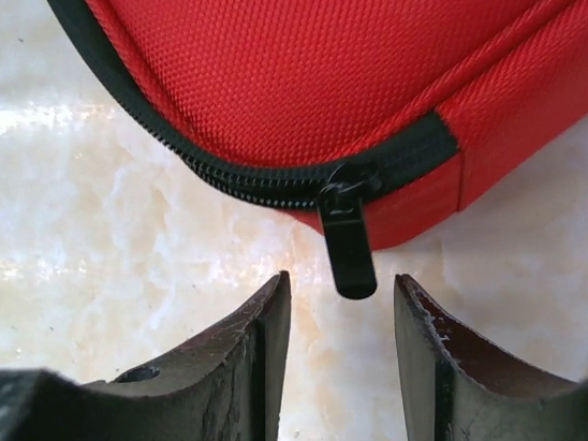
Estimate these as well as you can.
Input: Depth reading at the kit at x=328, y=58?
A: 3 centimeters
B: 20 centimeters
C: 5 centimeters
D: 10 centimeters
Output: D
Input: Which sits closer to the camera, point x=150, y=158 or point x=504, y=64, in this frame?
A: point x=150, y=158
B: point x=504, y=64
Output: B
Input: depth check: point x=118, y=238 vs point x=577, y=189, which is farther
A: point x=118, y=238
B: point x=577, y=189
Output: A
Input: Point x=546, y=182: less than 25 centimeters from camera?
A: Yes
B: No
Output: A
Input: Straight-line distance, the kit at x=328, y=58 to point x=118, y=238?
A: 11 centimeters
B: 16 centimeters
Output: B
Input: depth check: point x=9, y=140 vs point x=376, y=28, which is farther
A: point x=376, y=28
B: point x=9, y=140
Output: B
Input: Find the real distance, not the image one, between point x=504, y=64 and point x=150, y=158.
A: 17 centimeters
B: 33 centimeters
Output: A
